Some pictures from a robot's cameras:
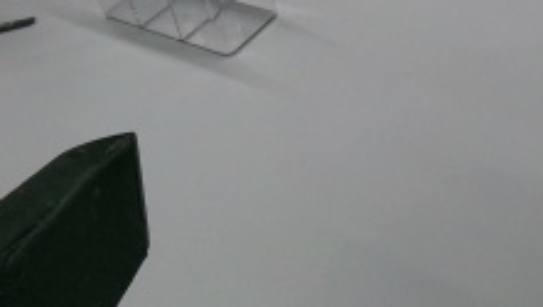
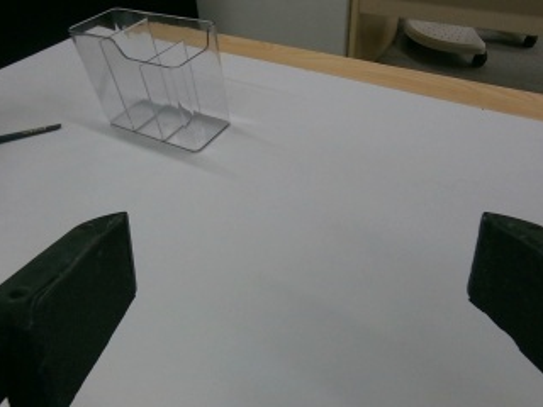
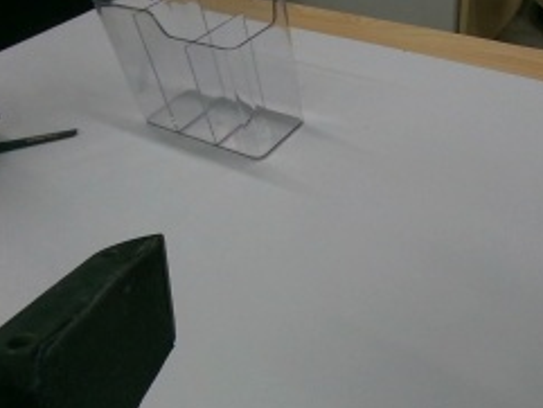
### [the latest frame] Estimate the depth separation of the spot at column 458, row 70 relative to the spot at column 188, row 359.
161 mm

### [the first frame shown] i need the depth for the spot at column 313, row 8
384 mm

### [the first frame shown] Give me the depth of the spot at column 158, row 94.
343 mm

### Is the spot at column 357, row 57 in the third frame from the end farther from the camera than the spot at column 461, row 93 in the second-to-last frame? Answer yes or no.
no

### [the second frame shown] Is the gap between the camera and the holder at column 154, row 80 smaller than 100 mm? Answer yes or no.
no

